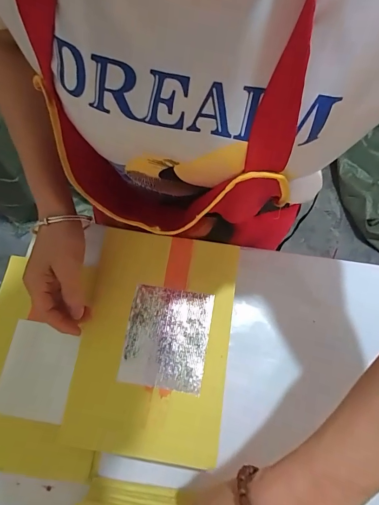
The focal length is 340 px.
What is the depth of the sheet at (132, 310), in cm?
36.9
